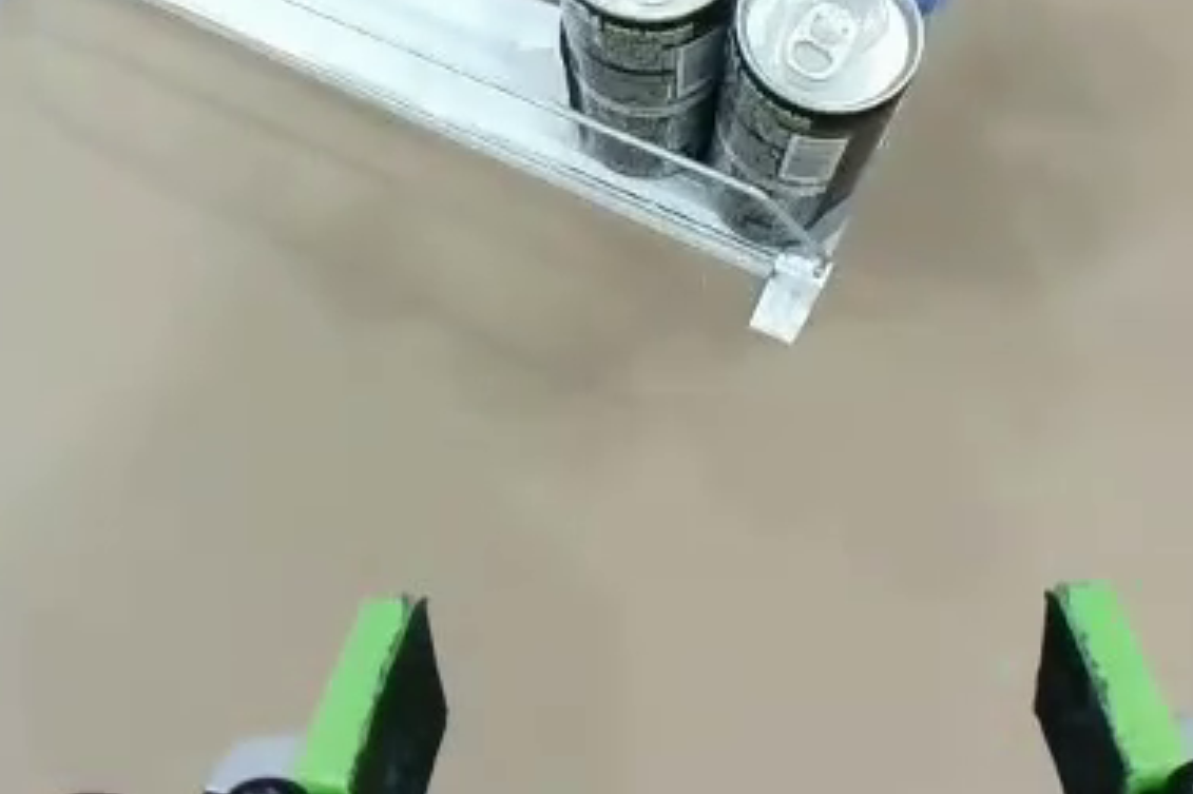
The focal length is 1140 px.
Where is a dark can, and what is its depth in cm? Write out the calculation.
Location: (824, 30)
Edge pixels: (732, 36), (885, 119)
Size in the image = √((885 - 732)² + (119 - 36)²) = 174 px
Physical size ≈ 4.7 cm
Depth = focal length · physical size / size in the image = 1140 · 4.7 / 174 = 30.8 cm
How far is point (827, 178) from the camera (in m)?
0.343
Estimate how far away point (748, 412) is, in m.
0.397
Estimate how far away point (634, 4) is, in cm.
30.3
